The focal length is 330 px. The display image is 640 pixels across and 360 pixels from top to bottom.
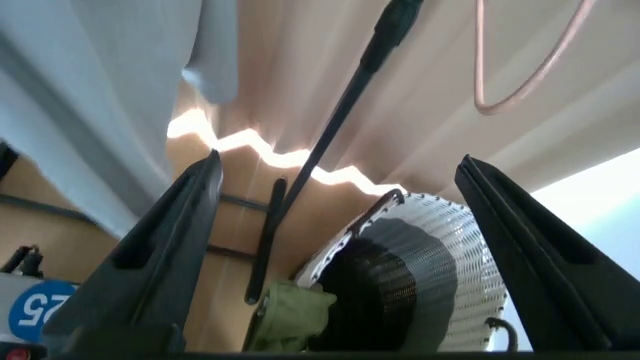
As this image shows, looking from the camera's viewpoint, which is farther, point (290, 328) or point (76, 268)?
point (76, 268)

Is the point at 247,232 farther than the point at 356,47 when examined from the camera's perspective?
Yes

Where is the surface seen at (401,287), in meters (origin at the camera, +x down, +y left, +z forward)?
(0.310, -0.239, 0.934)

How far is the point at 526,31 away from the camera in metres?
0.611

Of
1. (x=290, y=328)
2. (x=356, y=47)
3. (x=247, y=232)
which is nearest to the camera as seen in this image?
(x=290, y=328)

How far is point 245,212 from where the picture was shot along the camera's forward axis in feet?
3.240

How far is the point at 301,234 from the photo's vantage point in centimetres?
101.8

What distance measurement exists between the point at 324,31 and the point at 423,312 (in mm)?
717

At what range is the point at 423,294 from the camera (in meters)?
0.861

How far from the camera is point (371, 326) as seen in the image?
952mm

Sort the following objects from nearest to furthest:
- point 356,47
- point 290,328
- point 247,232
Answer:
point 290,328
point 356,47
point 247,232

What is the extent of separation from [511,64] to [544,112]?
0.188 m

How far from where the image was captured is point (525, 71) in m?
0.683

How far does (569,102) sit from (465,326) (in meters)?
0.556

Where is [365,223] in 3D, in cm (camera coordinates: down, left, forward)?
(8.1, -8.8, 61.1)

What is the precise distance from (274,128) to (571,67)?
0.725 m

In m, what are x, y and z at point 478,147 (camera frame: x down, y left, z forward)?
(-0.092, -0.449, 0.905)

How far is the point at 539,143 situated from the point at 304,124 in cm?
62.7

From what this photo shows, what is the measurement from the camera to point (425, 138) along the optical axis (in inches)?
36.20

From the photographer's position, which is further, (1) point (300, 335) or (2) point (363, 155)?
(2) point (363, 155)

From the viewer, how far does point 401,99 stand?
792 millimetres

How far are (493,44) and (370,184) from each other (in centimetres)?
59.9

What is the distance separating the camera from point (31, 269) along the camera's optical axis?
62.9 centimetres
